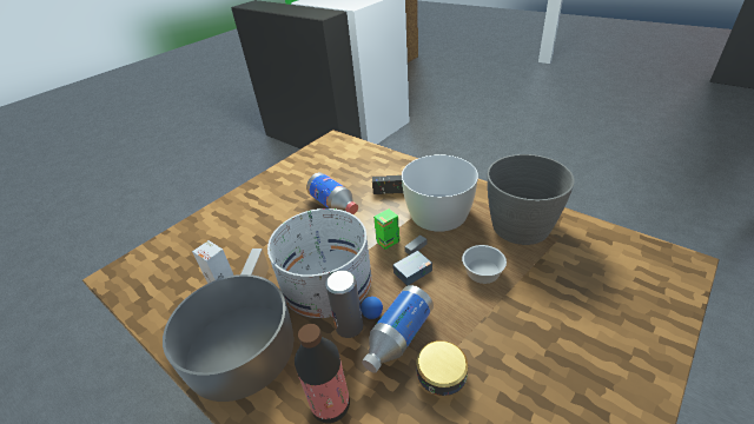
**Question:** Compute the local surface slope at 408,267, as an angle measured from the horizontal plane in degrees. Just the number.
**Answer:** 1

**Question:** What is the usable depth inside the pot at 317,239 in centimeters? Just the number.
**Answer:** 12.0

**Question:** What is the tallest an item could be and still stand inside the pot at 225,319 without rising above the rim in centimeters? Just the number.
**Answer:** 8.7

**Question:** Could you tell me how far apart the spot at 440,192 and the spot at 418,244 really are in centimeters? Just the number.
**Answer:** 21.2

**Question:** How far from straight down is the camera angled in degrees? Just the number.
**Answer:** 51

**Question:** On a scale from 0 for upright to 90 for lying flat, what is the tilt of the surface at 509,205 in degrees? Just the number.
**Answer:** 6

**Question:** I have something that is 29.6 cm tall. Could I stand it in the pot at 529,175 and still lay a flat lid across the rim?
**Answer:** No.

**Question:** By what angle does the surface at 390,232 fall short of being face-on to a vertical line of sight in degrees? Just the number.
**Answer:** 90

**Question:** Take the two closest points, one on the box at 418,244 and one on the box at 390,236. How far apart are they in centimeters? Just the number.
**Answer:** 3.2

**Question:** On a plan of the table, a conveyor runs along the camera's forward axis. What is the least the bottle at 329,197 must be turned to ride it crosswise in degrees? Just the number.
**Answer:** 49

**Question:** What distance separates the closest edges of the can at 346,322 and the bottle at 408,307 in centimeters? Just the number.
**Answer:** 3.3

